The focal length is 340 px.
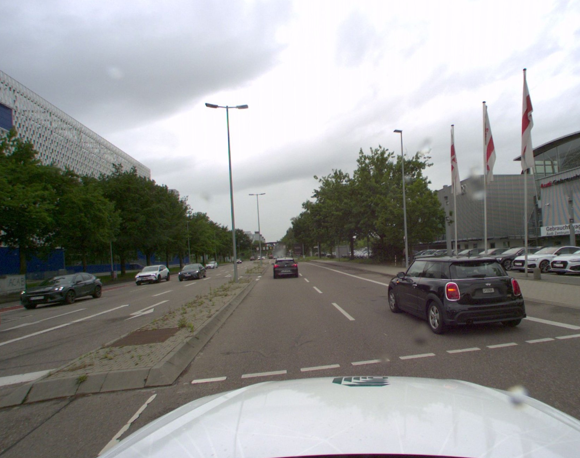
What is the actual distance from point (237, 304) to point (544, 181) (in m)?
37.3

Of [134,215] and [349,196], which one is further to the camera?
[134,215]

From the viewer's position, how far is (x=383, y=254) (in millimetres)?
35414

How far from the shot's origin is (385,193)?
3177 cm

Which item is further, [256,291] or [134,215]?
[134,215]

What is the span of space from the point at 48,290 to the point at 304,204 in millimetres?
34394

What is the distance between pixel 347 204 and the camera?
32995 mm

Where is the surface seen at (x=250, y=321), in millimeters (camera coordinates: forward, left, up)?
(8544, 892, -2236)

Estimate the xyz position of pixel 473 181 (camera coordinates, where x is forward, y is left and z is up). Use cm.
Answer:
(4693, -2739, 715)

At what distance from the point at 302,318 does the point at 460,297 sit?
13.5 feet

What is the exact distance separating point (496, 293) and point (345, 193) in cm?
3070

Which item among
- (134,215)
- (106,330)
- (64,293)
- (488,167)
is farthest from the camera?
(134,215)

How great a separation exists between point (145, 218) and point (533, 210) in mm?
52635

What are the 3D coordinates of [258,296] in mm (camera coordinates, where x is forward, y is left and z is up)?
(13917, 1117, -2675)

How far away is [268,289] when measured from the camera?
1689 cm

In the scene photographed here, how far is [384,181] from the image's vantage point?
3134 centimetres

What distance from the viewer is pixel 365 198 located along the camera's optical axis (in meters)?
33.9

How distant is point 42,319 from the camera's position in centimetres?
1401

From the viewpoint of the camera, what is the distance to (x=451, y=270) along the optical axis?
17.6 feet

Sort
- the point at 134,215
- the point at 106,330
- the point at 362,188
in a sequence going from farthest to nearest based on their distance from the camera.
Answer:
the point at 134,215 > the point at 362,188 > the point at 106,330

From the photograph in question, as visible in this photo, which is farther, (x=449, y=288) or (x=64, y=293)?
(x=64, y=293)

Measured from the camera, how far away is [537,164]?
12561mm

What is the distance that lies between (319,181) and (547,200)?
2491cm
